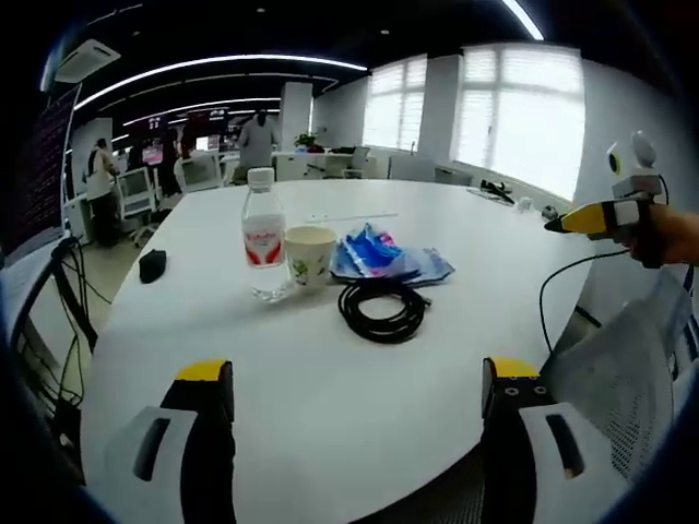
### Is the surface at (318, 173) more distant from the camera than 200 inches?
no

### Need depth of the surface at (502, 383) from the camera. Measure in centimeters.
About 7.5 centimeters.

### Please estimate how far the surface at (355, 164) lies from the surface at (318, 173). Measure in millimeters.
Around 586 millimeters, point to point.

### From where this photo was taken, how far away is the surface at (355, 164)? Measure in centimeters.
Estimated at 330.7 centimeters.

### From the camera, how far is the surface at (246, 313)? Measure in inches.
Maybe 10.9 inches.

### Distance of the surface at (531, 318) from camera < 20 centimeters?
no

